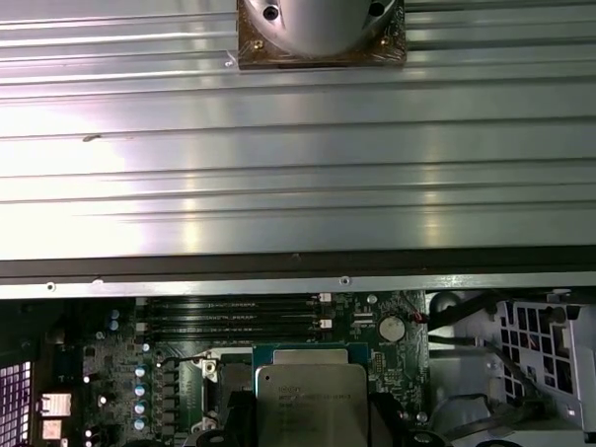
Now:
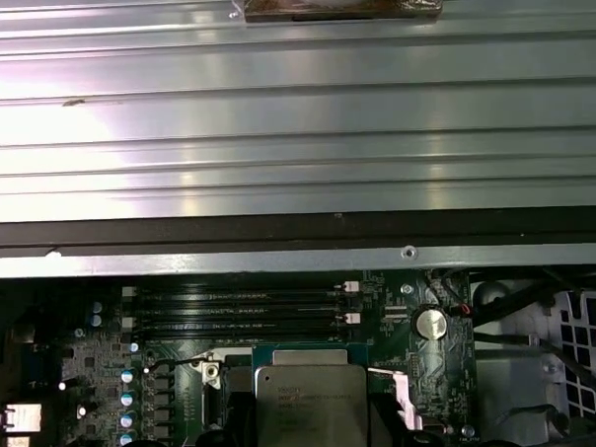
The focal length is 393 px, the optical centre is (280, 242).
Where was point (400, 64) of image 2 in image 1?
[371, 106]
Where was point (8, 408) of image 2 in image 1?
[43, 396]
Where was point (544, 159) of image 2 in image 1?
[492, 188]
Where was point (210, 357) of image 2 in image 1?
[209, 356]
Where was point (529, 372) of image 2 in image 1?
[475, 368]
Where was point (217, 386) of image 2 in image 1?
[214, 379]
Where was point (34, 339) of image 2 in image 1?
[63, 341]
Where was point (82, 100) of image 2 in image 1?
[98, 136]
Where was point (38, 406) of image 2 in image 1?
[69, 395]
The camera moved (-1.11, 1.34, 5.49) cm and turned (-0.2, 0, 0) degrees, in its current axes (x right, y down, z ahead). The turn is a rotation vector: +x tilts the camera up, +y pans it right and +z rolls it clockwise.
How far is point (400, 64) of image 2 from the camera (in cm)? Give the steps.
Same point in image 1: (371, 106)
Lens distortion: small
Without the rotation = (371, 106) rotated by (0.2, 0, 0) degrees = (371, 104)
Parallax in y = 104 - 64 = 40 px
Pixels from centre = 104 - 242 = -138 px
Depth = (focal length · move down - pixels from centre · move ahead) / parallax = (393 · 1.34 - (-138) · 5.49) / 40 = (526.62 - (-757.62)) / 40 = 1284.24 / 40 = 32.1 cm
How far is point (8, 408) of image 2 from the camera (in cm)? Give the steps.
Same point in image 1: (43, 396)
Lens distortion: small
Without the rotation = (43, 396) rotated by (0.2, 0, 0) degrees = (43, 394)
Parallax in x = 43 - 8 = 35 px
Pixels from centre = 43 - 280 = -237 px
Depth = (focal length · move right - pixels from centre · move ahead) / parallax = (393 · (-1.11) - (-237) · 5.49) / 35 = (-436.23 - (-1301.13)) / 35 = 864.9 / 35 = 24.7 cm
